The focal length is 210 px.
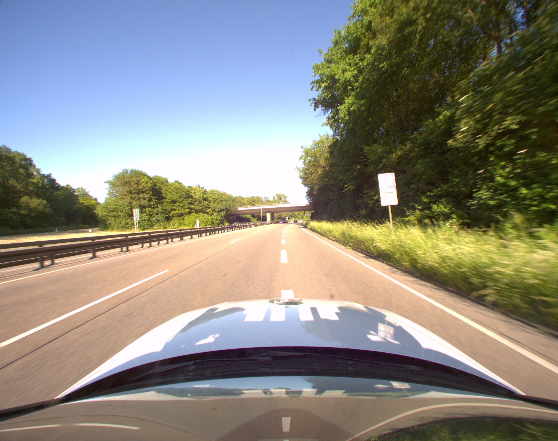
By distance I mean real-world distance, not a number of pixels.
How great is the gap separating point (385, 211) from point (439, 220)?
18.4 feet

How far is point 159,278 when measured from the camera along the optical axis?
5591 mm

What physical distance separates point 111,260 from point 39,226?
67.6 m

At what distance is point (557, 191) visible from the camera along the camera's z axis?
5222 mm

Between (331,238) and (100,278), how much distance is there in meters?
13.6

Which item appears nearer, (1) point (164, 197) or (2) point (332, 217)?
(2) point (332, 217)

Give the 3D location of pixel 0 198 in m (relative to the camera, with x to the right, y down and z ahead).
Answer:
(-70.08, -5.17, 51.86)

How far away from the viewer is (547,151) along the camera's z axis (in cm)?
582

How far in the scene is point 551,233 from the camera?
5.09m

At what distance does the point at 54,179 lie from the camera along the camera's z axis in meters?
67.5

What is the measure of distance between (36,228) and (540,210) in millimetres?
78374

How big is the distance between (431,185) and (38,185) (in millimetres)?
93833

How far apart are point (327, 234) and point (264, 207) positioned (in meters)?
61.2

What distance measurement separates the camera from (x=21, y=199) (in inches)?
2131

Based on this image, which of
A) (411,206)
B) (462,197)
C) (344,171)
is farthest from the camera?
(344,171)

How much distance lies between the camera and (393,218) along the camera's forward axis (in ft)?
44.4

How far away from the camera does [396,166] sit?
13271 millimetres

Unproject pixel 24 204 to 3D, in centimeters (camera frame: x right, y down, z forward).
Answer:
(-6233, -353, 5030)

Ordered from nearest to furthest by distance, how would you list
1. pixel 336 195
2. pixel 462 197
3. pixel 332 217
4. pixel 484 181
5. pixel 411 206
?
pixel 484 181, pixel 462 197, pixel 411 206, pixel 336 195, pixel 332 217

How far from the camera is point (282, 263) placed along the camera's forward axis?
292 inches

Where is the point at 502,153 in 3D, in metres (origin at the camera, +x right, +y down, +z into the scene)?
(7.03, -2.06, 6.67)

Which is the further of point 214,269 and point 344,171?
point 344,171

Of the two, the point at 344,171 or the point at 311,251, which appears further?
the point at 344,171
